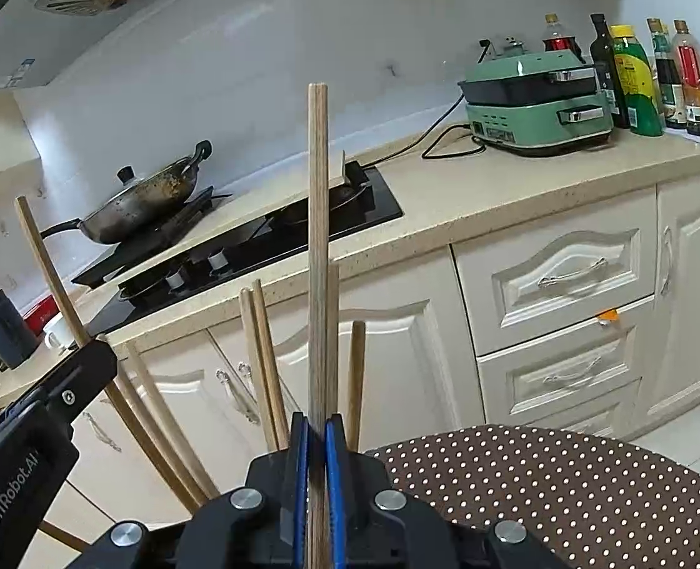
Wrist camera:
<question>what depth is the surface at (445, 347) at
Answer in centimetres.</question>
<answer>About 60.6 centimetres</answer>
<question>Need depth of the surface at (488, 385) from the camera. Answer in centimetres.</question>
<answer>About 64.9 centimetres</answer>
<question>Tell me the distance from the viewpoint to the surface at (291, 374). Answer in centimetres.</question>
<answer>About 62.8 centimetres</answer>
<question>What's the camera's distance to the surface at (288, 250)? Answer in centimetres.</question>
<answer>About 61.3 centimetres</answer>
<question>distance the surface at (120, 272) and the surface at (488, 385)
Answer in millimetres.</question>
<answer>About 749 millimetres</answer>
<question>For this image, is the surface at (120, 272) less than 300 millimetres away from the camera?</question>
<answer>No</answer>
